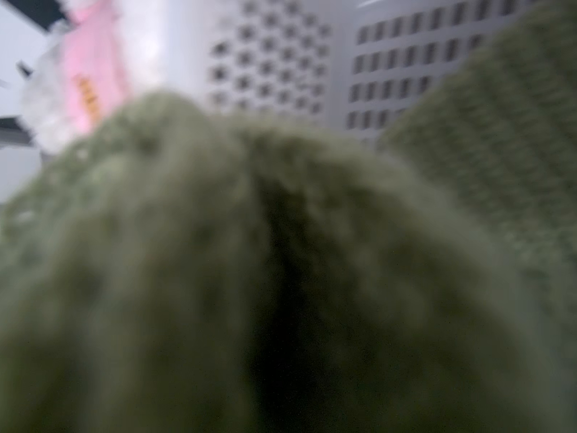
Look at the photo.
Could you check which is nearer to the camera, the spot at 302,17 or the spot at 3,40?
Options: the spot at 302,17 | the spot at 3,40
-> the spot at 302,17
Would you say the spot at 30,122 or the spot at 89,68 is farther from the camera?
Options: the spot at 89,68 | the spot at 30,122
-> the spot at 30,122
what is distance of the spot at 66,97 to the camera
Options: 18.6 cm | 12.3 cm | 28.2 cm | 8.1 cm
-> 18.6 cm
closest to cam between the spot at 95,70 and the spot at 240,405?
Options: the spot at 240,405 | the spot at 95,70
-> the spot at 240,405
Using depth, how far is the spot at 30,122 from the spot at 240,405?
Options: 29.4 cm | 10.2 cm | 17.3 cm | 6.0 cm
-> 29.4 cm
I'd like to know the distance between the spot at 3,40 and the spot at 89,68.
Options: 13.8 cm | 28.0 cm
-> 28.0 cm
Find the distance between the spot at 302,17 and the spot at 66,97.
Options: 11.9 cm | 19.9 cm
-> 19.9 cm
